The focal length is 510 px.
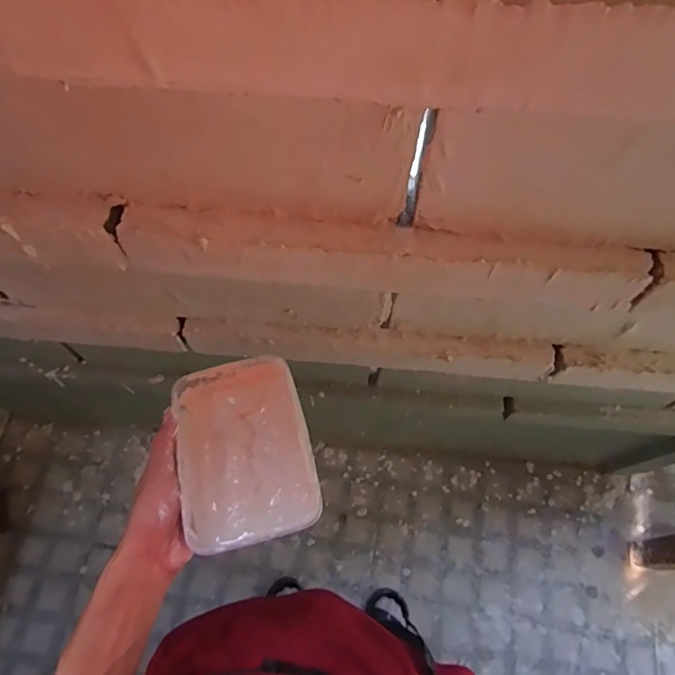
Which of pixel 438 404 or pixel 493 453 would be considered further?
pixel 493 453

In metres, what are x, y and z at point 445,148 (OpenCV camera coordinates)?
(0.099, -0.173, 0.467)

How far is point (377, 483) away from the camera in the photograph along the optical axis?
1.548 meters

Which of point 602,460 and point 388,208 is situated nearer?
point 388,208

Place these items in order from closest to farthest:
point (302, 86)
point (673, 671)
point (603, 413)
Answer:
point (302, 86)
point (603, 413)
point (673, 671)

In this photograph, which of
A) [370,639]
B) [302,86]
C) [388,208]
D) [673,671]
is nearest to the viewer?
[302,86]

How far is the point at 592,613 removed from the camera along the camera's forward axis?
142.9 centimetres

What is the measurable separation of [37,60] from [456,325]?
2.083ft

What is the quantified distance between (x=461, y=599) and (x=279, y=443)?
1217 millimetres

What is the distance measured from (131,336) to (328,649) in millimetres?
581

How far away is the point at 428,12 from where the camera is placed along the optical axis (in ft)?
1.052

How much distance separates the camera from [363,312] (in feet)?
2.578

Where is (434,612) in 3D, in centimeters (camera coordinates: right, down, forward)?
(26.7, 76.0, 140.9)

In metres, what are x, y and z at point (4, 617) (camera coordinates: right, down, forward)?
(-0.870, 0.731, 1.332)

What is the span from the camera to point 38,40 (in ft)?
1.184

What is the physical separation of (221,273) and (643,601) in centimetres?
154.1

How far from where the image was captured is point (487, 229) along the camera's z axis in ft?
1.865

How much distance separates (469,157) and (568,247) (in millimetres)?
187

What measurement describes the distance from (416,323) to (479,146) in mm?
395

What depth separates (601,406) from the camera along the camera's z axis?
1.081 m

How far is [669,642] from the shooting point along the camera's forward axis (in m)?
1.407

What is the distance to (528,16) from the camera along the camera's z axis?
12.55 inches

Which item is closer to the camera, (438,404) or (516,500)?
(438,404)
